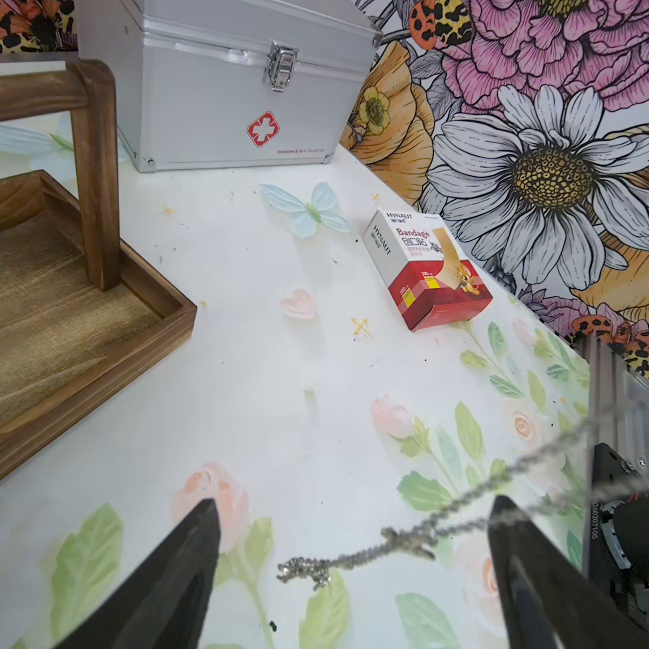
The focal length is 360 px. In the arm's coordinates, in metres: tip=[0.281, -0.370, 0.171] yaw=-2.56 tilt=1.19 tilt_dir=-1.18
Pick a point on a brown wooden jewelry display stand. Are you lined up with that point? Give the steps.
Brown wooden jewelry display stand: pixel (4, 332)
Going straight down, the gripper lands at: (233, 579)
Error right in the picture ≈ -0.167 m
Error up in the picture ≈ 0.115 m
Picture right, in the arm's axes = (cos(yaw), sin(yaw)) = (cos(-2.56), sin(-2.56)) = (-0.836, -0.549)
Picture up, in the arm's axes = (-sin(yaw), cos(yaw)) = (0.549, -0.836)
Move = error right × picture right + error up × picture up = -0.167 × (-0.836, -0.549) + 0.115 × (0.549, -0.836) = (0.203, -0.004) m
Target = tip + move = (0.281, -0.370) + (0.203, -0.004) = (0.484, -0.374) m
Length of the move = √(0.203² + (-0.004)²) = 0.203 m
Lined up (within 0.02 m)? 0.203 ≥ 0.02, so no
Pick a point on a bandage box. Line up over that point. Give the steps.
Bandage box: pixel (436, 287)
Going straight down, the gripper lands at: (233, 579)
Error right in the picture ≈ 0.154 m
Error up in the picture ≈ 0.245 m
Picture right, in the arm's axes = (cos(yaw), sin(yaw)) = (cos(-2.56), sin(-2.56)) = (-0.836, -0.549)
Picture up, in the arm's axes = (-sin(yaw), cos(yaw)) = (0.549, -0.836)
Move = error right × picture right + error up × picture up = 0.154 × (-0.836, -0.549) + 0.245 × (0.549, -0.836) = (0.006, -0.289) m
Target = tip + move = (0.281, -0.370) + (0.006, -0.289) = (0.287, -0.659) m
Length of the move = √(0.006² + (-0.289)²) = 0.289 m
Lined up already (within 0.02 m)? 0.289 ≥ 0.02, so no
